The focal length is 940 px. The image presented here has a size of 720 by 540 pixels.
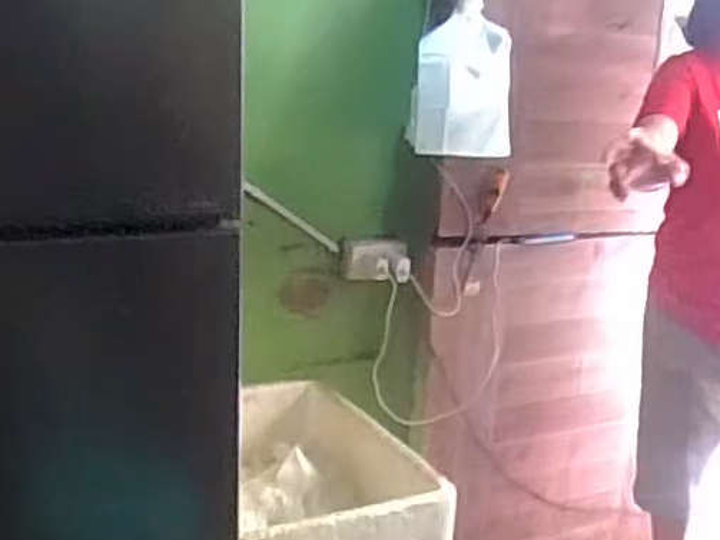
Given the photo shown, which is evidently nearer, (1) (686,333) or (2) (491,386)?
(1) (686,333)

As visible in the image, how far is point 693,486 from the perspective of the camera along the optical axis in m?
1.806

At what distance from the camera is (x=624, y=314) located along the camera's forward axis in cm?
202.3

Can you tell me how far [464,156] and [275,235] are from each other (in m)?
0.410

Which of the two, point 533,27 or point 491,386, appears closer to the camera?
point 533,27

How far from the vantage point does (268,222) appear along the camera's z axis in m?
1.824

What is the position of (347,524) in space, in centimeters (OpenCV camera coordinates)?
(-1.9, 38.0, 139.5)

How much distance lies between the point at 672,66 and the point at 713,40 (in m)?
0.080

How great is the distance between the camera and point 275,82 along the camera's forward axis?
1698mm

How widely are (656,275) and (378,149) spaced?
574 millimetres

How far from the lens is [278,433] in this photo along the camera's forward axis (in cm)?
185.2

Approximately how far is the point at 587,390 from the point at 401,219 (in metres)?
0.615

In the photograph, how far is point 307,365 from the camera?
1.932m

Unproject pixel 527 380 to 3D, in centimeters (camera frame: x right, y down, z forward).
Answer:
(35.9, 23.5, 198.4)

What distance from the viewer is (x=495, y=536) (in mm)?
2027

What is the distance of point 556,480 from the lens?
211.6 centimetres

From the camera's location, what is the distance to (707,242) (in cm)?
163.3

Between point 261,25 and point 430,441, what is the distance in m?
0.871

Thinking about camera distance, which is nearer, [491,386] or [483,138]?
[483,138]

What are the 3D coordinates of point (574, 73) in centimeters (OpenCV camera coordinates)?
(41.0, -37.3, 178.8)

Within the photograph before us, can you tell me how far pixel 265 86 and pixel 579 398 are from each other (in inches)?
37.86
